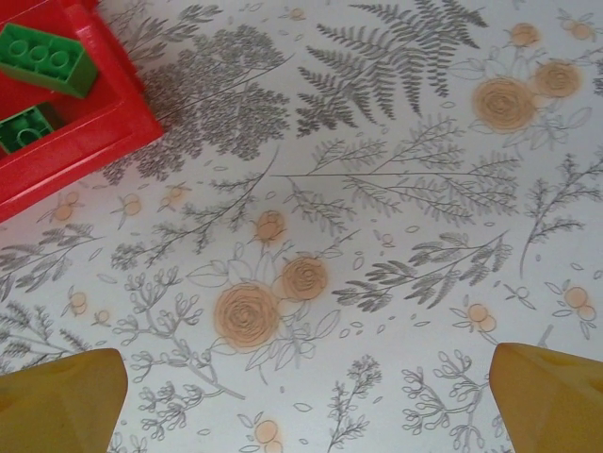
relative position of the green brick located at (40, 58) wrt fingertips in gripper coords
Roughly is fine. Answer in a sentence.
=> The green brick located at (40, 58) is 18 cm to the left, 7 cm up and 21 cm forward.
relative position of the red tray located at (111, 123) wrt fingertips in gripper coords
Roughly is fine. Answer in a sentence.
=> The red tray is 11 cm to the left, 4 cm up and 15 cm forward.
